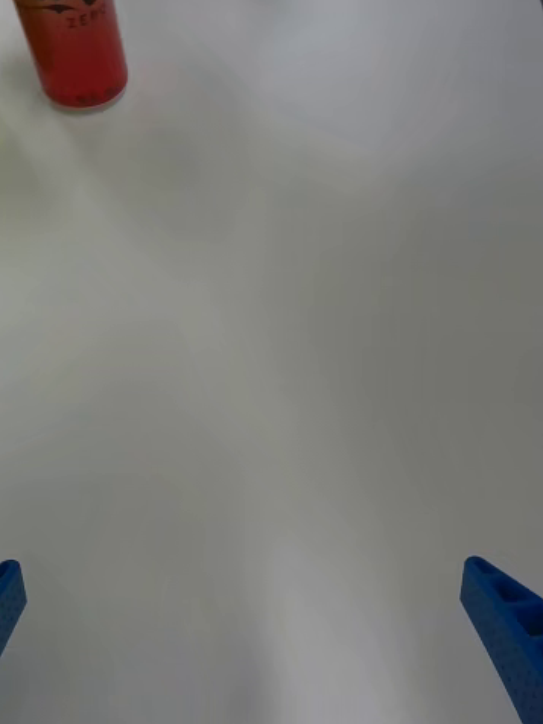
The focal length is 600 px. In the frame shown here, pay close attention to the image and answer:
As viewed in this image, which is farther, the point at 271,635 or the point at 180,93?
the point at 180,93

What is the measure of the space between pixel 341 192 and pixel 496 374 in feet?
0.53

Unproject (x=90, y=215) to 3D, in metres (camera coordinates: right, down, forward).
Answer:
(-0.121, -0.097, 0.401)

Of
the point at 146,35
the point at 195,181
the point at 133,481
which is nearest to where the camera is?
the point at 133,481

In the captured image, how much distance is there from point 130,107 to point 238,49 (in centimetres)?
10.1

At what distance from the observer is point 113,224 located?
39.7cm

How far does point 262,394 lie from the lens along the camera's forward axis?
33.9 cm

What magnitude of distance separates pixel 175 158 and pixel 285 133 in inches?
3.18

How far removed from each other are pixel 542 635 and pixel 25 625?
0.24m

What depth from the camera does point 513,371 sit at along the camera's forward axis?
346 mm

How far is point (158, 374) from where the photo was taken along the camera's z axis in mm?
344

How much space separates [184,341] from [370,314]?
11.3 cm

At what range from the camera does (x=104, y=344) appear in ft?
1.16

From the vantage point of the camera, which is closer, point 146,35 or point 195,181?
point 195,181

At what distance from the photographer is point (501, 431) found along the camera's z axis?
32.9 cm

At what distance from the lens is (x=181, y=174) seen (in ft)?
1.37

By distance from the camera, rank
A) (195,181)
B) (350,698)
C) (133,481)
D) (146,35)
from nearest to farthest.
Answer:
(350,698), (133,481), (195,181), (146,35)

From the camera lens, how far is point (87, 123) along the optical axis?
44.1cm

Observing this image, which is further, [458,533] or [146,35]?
[146,35]

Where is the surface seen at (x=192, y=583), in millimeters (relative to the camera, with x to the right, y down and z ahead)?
(-39, 110, 288)

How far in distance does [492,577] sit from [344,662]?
0.15 meters

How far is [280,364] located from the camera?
1.144ft

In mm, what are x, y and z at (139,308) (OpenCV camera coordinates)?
(-81, -33, 365)
